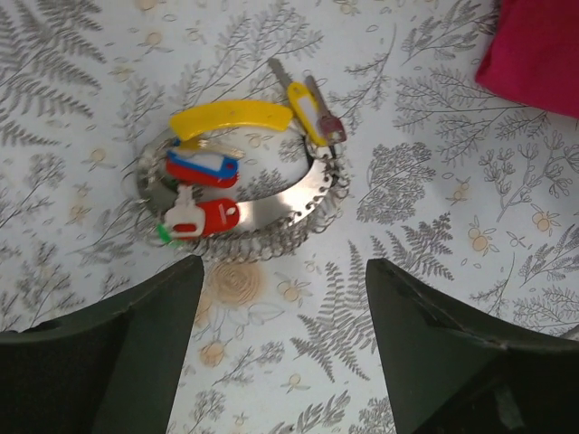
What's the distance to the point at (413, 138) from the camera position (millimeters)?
I'd say 265 mm.
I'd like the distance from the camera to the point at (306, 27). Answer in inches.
That's 9.8 in.
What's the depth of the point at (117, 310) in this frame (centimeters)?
Roughly 8.6 cm.
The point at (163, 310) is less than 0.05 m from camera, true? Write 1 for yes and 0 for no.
0
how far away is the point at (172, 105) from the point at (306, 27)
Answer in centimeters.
11.0 cm
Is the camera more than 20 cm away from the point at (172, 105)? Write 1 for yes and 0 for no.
1
